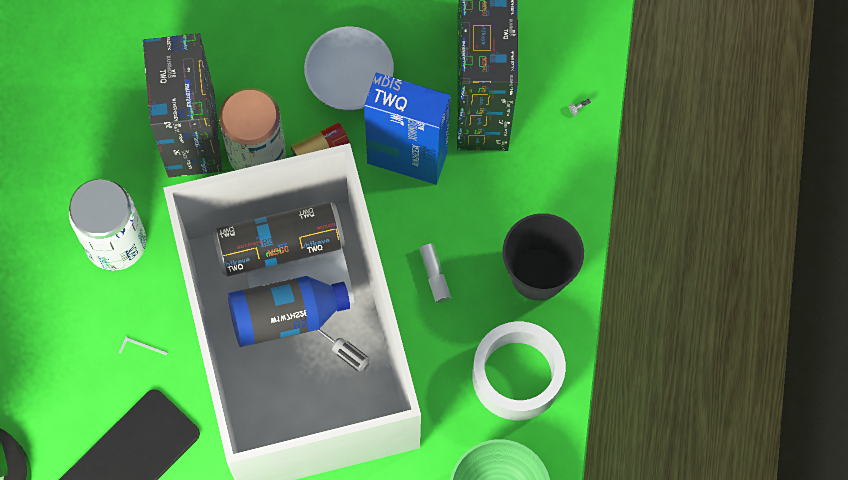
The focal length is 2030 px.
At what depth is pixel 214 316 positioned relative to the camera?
224.2 centimetres

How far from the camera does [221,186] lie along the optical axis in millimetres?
2129

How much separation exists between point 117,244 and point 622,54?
62.3 cm

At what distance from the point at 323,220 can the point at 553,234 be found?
0.263 metres

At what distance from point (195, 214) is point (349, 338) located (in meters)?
0.219

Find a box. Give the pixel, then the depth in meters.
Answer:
(406, 128), 2.148 meters

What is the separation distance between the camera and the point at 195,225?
2227 mm

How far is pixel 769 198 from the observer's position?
299.2cm

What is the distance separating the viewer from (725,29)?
3071mm

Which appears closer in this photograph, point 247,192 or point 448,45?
point 247,192

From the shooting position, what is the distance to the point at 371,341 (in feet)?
7.335

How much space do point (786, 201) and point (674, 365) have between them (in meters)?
0.304

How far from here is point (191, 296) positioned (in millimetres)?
2076

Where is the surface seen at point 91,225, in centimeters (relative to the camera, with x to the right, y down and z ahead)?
(-35.1, -1.5, 214.1)

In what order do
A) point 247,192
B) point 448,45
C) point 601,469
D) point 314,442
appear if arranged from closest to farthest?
point 314,442
point 247,192
point 448,45
point 601,469

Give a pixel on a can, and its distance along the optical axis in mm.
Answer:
[251, 128], 2181 mm

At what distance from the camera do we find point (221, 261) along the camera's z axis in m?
2.138

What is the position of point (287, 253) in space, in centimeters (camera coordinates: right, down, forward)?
(-14.5, 1.4, 214.7)

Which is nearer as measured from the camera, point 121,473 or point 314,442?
point 314,442
